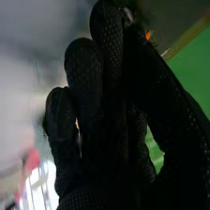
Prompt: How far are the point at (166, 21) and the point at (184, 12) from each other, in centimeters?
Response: They're about 3.4 cm apart.

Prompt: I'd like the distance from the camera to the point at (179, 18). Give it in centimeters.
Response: I'd say 16.0 cm.

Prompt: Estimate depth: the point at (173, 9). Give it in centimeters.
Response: Close to 13.4 cm.

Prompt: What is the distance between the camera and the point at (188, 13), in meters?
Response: It's roughly 0.164 m from the lens.

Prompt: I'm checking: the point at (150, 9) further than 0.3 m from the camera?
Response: No

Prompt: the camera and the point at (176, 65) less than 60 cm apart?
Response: Yes

